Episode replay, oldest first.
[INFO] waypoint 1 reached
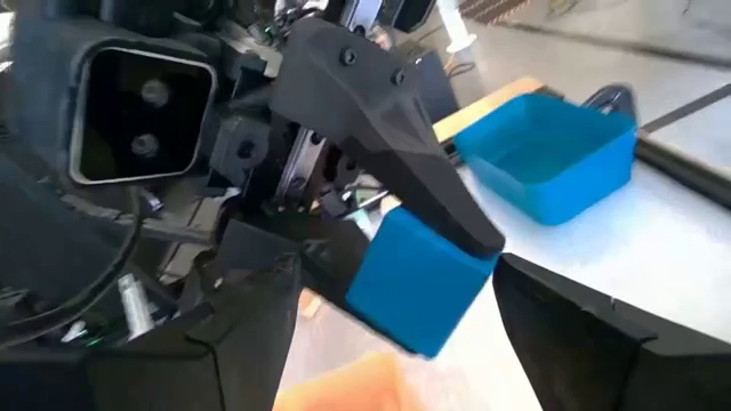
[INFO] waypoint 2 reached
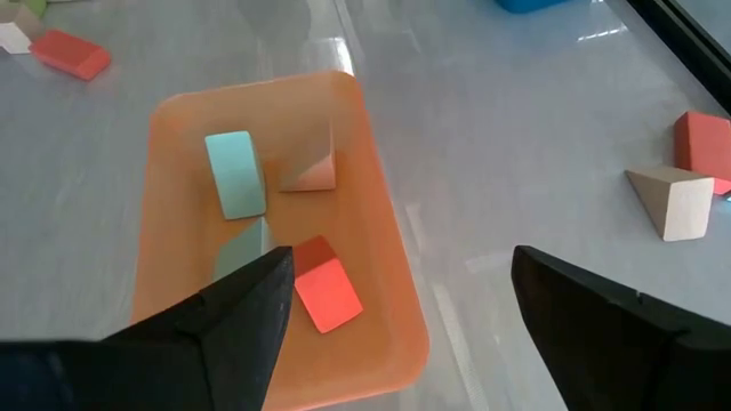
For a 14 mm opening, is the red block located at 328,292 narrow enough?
No
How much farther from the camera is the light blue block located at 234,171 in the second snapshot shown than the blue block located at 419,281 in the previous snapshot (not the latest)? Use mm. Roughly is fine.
144 mm
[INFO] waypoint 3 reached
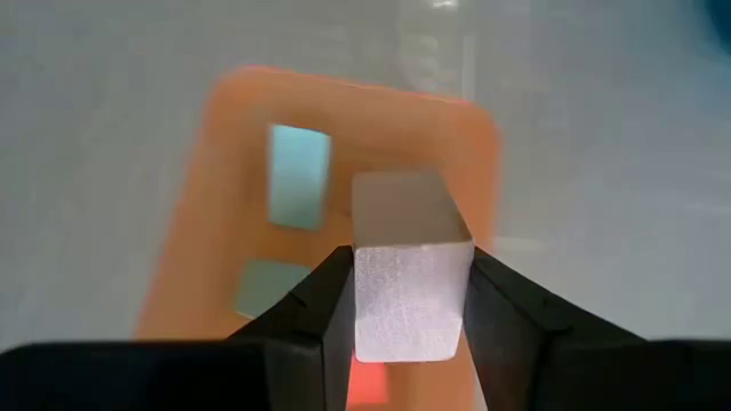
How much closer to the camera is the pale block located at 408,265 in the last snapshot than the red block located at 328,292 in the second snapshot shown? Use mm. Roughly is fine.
122 mm
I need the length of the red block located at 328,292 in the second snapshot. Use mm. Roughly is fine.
Approx. 56 mm
